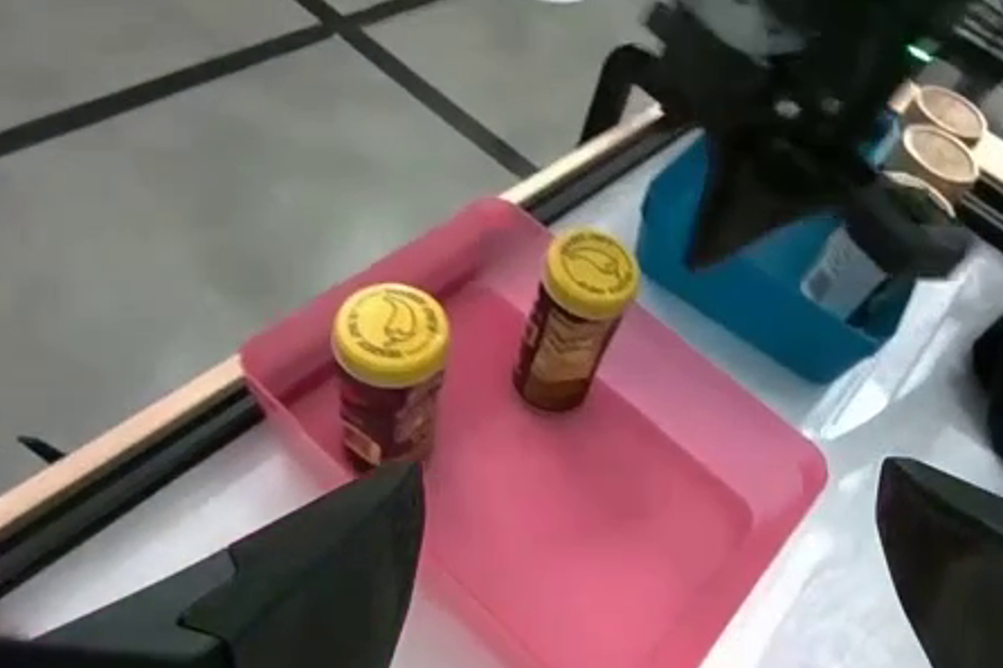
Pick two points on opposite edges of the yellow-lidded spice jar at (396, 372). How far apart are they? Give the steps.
Actual span ≈ 4.3 cm
Opposite edges: (343, 379), (443, 367)
Span in the image = √((443 - 343)² + (379 - 367)²) = 101 px
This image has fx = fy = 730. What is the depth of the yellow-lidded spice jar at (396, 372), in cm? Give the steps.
Depth = focal length · actual span / span in the image = 730 · 4.3 / 101 = 31.1 cm
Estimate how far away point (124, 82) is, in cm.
172.3
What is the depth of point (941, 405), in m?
0.53
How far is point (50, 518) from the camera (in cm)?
33.6
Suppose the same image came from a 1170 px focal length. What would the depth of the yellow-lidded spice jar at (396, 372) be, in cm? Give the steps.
Depth = focal length · actual span / span in the image = 1170 · 4.3 / 101 = 49.8 cm
